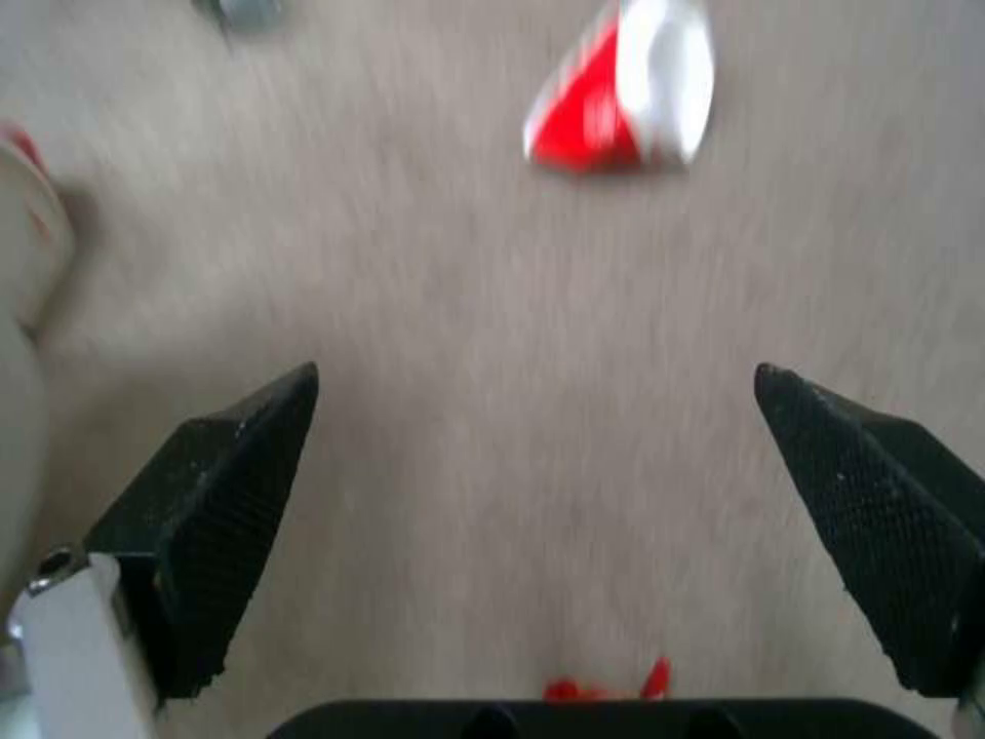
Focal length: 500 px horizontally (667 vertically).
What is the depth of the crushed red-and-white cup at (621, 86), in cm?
29.6
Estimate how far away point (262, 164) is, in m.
0.304
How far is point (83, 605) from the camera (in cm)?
6.3
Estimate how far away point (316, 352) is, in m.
0.251
